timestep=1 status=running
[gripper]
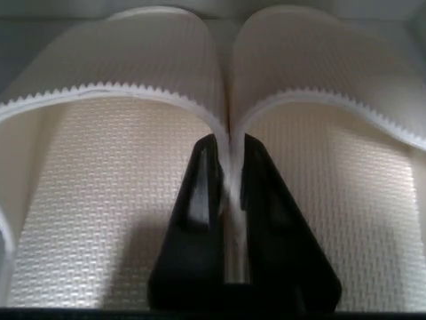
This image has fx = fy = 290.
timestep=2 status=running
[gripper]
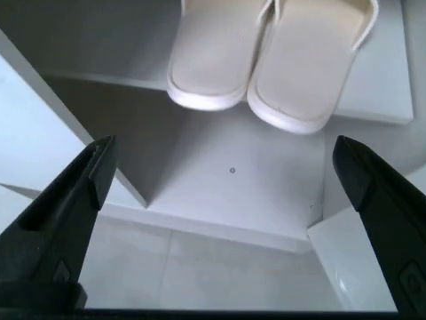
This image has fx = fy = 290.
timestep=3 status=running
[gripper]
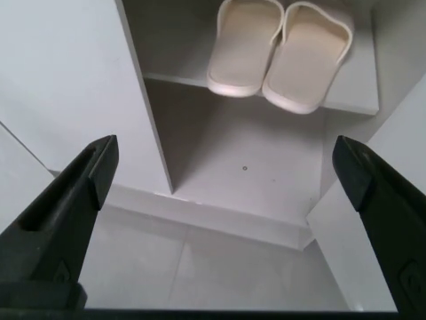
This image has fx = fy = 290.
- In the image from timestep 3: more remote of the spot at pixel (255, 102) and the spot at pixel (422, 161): The spot at pixel (255, 102).
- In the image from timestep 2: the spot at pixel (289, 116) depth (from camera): 19.7 centimeters.
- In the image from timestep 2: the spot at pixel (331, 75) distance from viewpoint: 21.6 centimeters.
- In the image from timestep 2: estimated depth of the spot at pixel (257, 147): 42.2 centimeters.
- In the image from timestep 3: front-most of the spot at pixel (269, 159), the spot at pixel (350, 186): The spot at pixel (350, 186).
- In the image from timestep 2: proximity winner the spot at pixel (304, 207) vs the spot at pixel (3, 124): The spot at pixel (3, 124).
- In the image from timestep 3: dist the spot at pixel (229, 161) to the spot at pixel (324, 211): 17.7 centimeters.
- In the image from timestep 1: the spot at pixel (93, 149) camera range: 14.2 centimeters.
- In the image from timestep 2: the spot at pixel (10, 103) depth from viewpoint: 16.9 centimeters.
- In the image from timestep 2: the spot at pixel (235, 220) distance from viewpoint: 39.3 centimeters.
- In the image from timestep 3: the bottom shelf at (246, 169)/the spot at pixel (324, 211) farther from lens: The bottom shelf at (246, 169).
